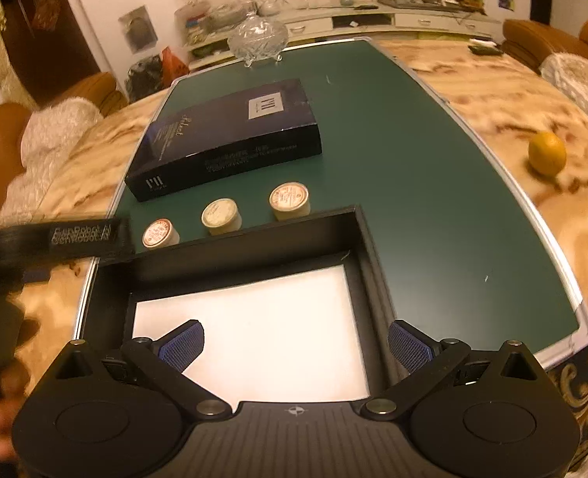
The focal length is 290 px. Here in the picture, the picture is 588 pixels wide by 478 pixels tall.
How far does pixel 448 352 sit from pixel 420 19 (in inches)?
90.35

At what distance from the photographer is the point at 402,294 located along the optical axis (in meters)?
0.241

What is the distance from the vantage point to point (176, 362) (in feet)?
0.317

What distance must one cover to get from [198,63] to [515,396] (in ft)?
7.216

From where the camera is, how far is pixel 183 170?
36.1cm

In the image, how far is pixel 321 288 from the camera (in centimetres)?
25.8

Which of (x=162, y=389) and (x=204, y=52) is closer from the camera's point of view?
(x=162, y=389)

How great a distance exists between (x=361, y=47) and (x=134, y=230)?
0.684 metres

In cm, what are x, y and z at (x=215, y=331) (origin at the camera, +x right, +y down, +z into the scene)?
(-7.1, 8.4, 25.1)

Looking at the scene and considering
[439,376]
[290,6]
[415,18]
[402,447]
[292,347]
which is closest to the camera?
[402,447]

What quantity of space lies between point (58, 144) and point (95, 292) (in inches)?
51.89

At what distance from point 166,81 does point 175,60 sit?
0.169 meters

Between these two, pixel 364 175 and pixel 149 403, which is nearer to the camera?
pixel 149 403

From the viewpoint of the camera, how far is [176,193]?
1.260 feet

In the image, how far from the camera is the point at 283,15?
1.627 metres

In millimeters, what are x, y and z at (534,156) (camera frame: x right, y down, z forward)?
(334, -121, 292)

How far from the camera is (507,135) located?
366 millimetres

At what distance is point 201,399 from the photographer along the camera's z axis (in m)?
0.057

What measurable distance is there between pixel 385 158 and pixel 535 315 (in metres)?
0.255

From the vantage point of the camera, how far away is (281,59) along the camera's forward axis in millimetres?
644

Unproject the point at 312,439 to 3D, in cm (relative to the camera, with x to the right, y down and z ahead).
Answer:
(0.3, 3.7, 4.5)

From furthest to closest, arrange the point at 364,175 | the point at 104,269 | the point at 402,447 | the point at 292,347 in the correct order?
the point at 364,175 → the point at 104,269 → the point at 292,347 → the point at 402,447

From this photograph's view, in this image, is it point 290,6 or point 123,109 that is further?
point 290,6
